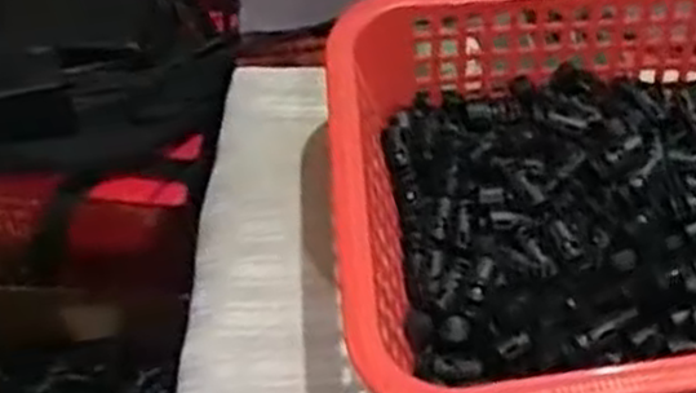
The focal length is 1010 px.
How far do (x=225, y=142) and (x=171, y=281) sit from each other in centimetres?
33.3

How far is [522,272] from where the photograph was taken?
432 mm

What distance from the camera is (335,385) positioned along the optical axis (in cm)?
44.5

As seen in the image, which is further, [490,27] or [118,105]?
[118,105]

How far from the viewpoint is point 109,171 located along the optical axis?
767 millimetres

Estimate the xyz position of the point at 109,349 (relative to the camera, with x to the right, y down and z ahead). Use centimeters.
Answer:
(-19.8, 12.8, 88.9)

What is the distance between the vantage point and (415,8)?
0.473 meters

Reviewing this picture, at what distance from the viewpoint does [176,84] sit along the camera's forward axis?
2.612 ft

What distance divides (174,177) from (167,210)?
25 mm

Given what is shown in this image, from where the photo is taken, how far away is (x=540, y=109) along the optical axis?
0.494 m

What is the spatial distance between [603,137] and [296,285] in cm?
16.0

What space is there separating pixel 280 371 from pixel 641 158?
0.190 meters

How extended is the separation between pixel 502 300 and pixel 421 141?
0.304 ft

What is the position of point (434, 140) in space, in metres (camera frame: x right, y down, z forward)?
(0.042, -0.027, 0.483)

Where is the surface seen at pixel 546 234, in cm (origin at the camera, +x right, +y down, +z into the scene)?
(8.8, 1.7, 44.2)

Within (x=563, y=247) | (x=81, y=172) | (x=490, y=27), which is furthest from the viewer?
(x=81, y=172)

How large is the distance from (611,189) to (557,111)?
5.2 cm

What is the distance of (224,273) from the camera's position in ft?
1.566

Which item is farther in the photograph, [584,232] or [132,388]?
[132,388]

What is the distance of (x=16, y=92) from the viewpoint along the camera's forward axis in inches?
29.48

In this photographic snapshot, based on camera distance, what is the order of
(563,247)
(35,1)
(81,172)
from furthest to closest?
(35,1)
(81,172)
(563,247)

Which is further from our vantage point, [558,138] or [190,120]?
[190,120]

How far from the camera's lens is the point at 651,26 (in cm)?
49.2
